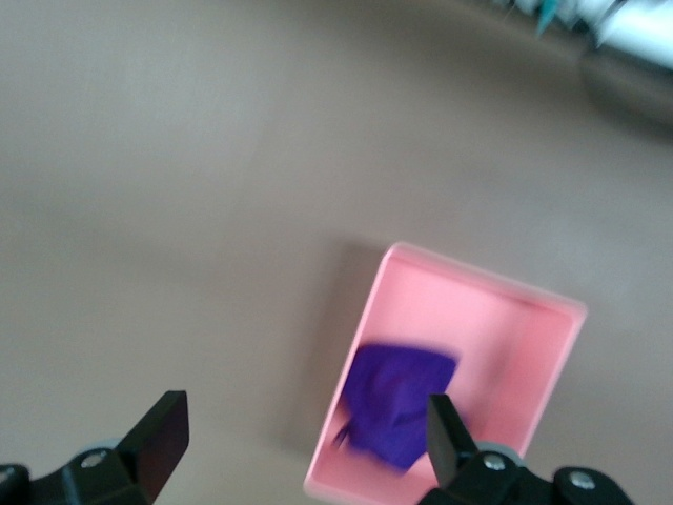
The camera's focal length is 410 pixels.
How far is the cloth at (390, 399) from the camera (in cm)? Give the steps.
Real size ≈ 16.6 cm
Edge pixels: (370, 456), (411, 345)
Size in the image = √((411 - 370)² + (456 - 345)²) = 118 px
Distance from the camera = focal length · real size / size in the image = 410 · 16.6 / 118 = 57.7 cm
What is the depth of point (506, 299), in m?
0.572
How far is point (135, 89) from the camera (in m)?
0.548
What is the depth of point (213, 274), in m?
0.574
